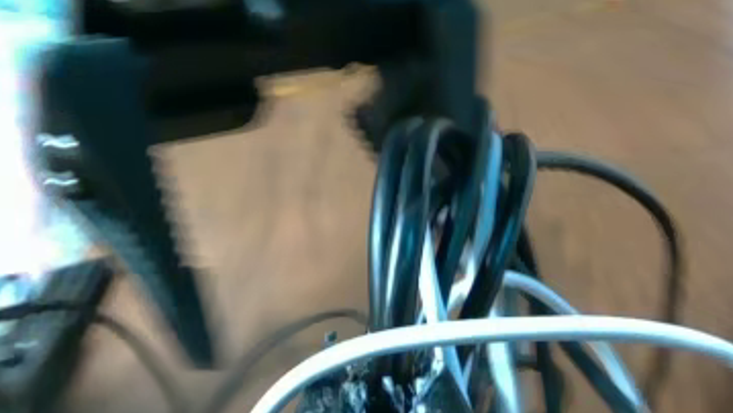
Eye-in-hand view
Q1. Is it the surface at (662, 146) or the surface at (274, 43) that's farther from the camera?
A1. The surface at (662, 146)

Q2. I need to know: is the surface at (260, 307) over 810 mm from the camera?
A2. No

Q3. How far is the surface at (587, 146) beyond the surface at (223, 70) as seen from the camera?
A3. 373 mm

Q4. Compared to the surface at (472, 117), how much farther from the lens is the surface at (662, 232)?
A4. 249 mm

